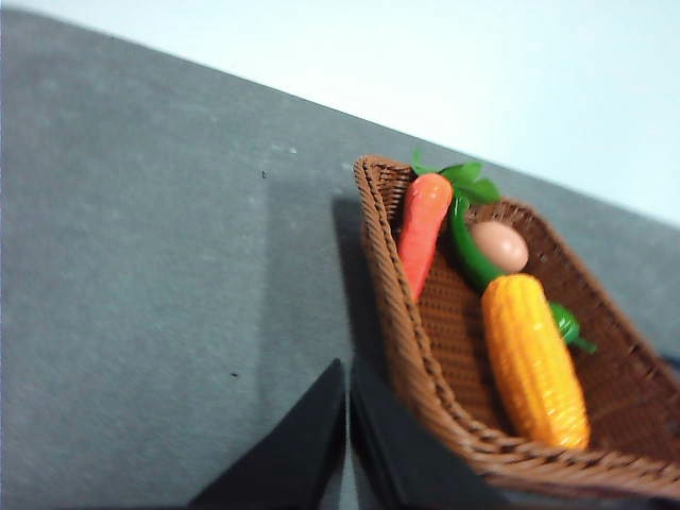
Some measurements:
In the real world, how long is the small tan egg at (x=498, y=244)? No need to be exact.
roughly 6 centimetres
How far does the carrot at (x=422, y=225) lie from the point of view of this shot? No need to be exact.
roughly 38 centimetres
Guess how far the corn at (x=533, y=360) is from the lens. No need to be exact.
roughly 28 centimetres
